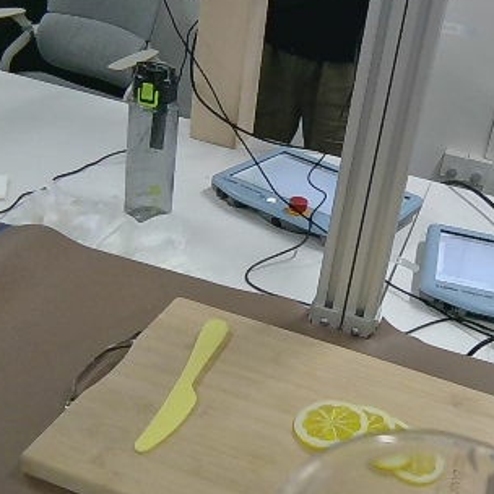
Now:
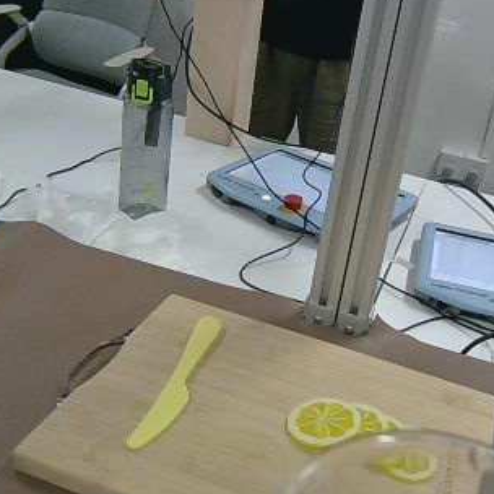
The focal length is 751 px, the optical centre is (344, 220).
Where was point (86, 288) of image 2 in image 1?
[93, 291]
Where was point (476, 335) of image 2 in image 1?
[482, 337]
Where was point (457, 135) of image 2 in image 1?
[461, 136]
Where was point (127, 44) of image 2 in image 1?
[131, 47]
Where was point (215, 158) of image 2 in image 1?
[220, 160]
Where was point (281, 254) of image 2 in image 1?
[287, 256]
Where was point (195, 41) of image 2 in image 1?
[200, 43]
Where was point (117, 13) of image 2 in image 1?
[121, 16]
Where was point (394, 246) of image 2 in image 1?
[398, 247]
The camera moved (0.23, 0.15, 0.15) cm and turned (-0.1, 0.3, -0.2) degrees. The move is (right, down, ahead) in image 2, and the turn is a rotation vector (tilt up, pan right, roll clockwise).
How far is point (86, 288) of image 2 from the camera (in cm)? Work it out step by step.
Match in image 1: (93, 291)
Lens distortion: small
Without the rotation = (93, 291) rotated by (0.1, -0.3, 0.2) degrees = (88, 289)
Disparity in x = 88 - 86 = 2 px, too small to triangulate
Estimated depth ≈ 75.1 cm
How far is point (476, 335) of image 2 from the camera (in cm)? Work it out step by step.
Match in image 1: (482, 337)
Lens distortion: small
Without the rotation = (482, 337) rotated by (0.1, -0.3, 0.2) degrees = (477, 336)
Disparity in x = 477 - 476 = 1 px, too small to triangulate
Estimated depth ≈ 97.9 cm
